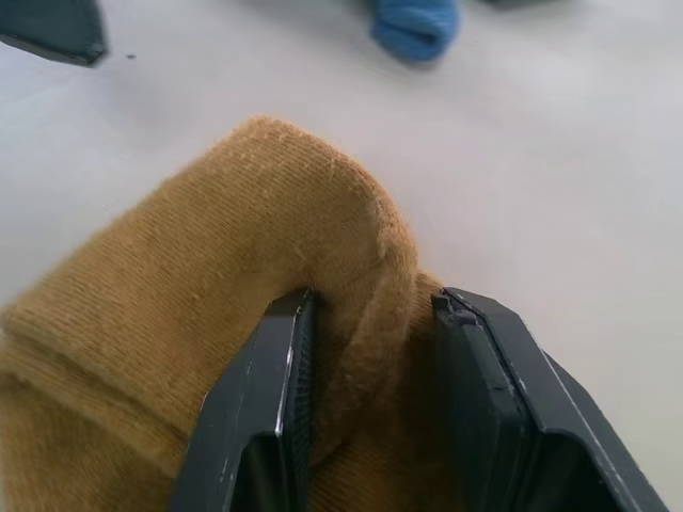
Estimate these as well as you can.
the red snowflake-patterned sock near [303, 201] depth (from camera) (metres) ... not in the image
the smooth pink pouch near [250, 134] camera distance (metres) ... not in this picture
